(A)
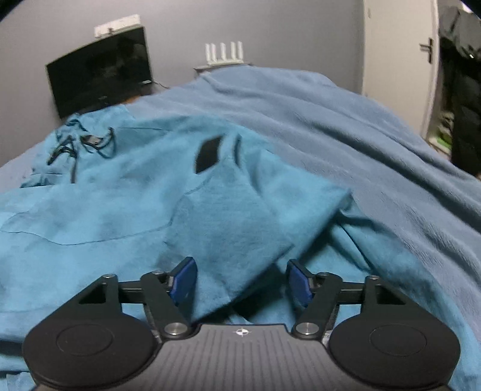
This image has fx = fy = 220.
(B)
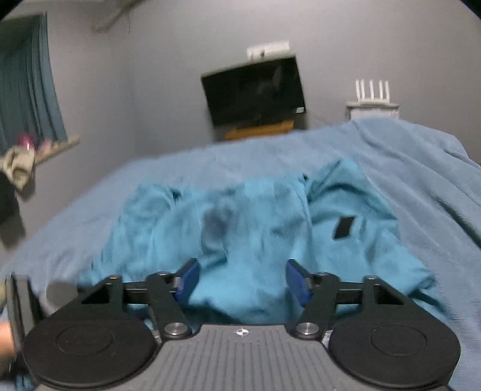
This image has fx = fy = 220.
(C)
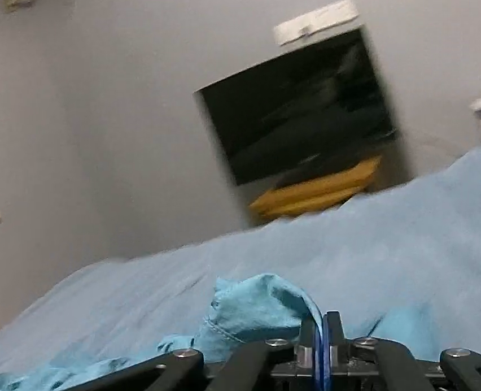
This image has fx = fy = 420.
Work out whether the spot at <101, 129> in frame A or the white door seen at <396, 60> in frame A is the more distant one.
the white door seen at <396, 60> in frame A
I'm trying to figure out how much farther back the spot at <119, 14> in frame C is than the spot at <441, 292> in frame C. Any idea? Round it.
75 inches
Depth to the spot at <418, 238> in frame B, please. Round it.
11 inches
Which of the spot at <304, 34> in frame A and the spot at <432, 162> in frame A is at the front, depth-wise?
the spot at <432, 162> in frame A
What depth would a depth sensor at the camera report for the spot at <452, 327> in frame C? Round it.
14 inches
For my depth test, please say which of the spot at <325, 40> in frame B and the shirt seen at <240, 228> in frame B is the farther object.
the spot at <325, 40> in frame B
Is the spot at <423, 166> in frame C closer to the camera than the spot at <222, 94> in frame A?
no
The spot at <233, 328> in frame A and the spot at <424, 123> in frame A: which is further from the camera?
the spot at <424, 123> in frame A
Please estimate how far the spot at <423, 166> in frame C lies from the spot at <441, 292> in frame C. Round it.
62 inches
